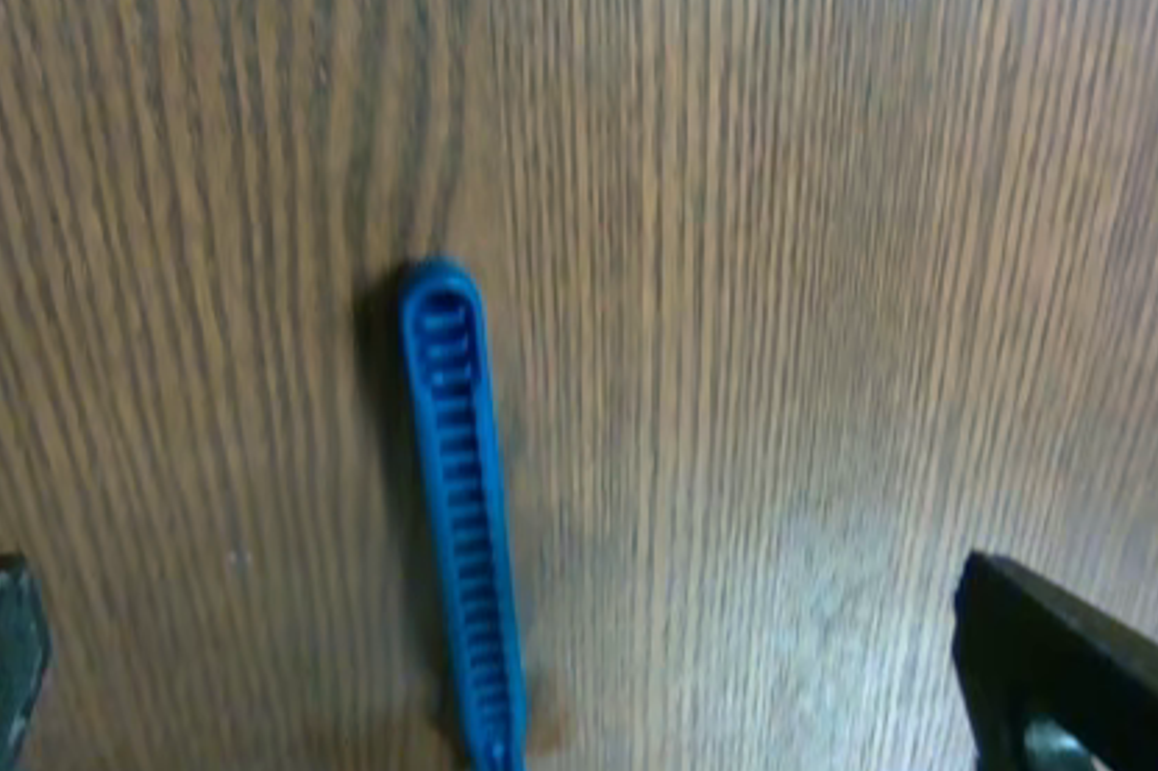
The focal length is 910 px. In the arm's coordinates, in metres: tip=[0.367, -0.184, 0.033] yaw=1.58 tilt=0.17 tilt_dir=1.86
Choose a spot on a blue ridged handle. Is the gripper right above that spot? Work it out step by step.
Blue ridged handle: pixel (441, 296)
Where the gripper would land: (439, 438)
Gap right in the picture ≈ 0.001 m
Gap up in the picture ≈ 0.021 m
Picture right, in the arm's axes = (cos(yaw), sin(yaw)) = (cos(1.58), sin(1.58)) = (-0.009, 1.000)
Picture up, in the arm's axes = (-sin(yaw), cos(yaw)) = (-1.000, -0.009)
Move = gap right × picture right + gap up × picture up = 0.001 × (-0.009, 1.000) + 0.021 × (-1.000, -0.009) = (-0.021, 0.001) m
Goal = tip + move = (0.367, -0.184) + (-0.021, 0.001) = (0.346, -0.183) m
Length of the move = √((-0.021)² + 0.001²) = 0.021 m
Lined up (within 0.02 m)? 0.021 ≥ 0.02, so no
